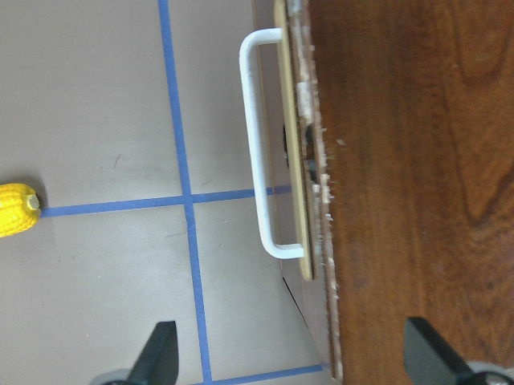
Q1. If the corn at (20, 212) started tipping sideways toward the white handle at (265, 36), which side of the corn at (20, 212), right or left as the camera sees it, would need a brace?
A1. right

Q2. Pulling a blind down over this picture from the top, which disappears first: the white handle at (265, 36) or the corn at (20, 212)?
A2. the white handle

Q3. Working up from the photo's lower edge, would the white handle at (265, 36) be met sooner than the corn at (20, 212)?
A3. no

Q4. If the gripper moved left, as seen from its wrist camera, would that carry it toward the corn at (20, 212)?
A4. yes

